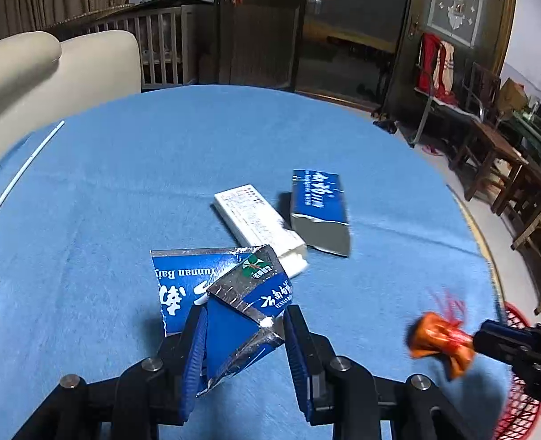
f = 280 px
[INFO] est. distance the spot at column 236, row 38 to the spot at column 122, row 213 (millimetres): 1681
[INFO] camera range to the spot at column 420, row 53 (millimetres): 1754
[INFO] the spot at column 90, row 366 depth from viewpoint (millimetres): 159
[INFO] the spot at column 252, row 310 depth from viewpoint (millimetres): 108
